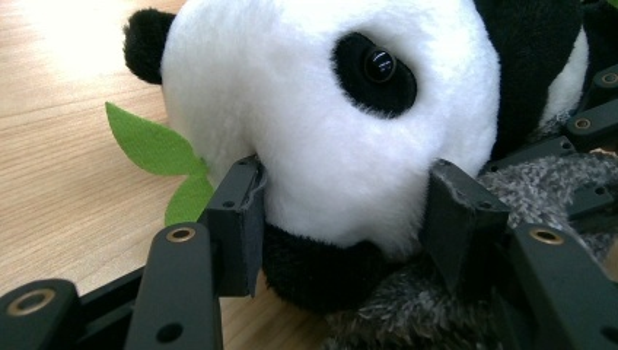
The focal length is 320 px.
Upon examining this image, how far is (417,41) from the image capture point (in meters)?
0.096

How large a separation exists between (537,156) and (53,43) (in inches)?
9.80

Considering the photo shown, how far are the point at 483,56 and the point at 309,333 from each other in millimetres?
122

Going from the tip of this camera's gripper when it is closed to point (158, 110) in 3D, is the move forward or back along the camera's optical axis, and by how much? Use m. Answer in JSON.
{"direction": "forward", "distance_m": 0.060}

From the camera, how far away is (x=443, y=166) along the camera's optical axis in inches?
3.42

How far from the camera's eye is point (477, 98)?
0.341ft

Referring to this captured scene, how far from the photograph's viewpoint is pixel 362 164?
97mm

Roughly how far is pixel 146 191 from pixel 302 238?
0.087 meters

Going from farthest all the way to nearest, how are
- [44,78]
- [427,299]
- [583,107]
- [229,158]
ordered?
[44,78] → [583,107] → [229,158] → [427,299]

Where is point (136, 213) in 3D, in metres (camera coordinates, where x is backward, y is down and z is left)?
(-0.137, 0.017, 0.075)

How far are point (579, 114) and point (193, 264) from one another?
156mm

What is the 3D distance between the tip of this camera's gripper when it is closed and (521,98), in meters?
0.075

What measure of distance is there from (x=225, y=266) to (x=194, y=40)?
0.083 m

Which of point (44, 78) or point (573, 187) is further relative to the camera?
point (44, 78)

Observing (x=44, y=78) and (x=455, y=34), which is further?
(x=44, y=78)

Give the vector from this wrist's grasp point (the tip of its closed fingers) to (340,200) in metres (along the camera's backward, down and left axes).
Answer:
(0.012, 0.006, 0.000)

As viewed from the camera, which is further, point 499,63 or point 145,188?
point 145,188

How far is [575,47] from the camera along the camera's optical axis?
124 millimetres

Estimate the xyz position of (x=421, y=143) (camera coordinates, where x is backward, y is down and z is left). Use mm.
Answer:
(-89, -9, -32)

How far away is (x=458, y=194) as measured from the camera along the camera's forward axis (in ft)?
0.241

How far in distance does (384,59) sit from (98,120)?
0.466 ft

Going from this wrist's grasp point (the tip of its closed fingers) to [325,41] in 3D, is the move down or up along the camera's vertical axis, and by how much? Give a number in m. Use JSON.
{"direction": "up", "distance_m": 0.042}

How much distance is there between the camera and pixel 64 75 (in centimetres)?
16.7

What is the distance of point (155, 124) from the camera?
0.127 m

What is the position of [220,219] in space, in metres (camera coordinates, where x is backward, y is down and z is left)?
(-0.073, 0.010, 0.020)

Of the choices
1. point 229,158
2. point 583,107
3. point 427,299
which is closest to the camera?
point 427,299

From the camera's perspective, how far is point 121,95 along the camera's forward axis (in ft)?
0.555
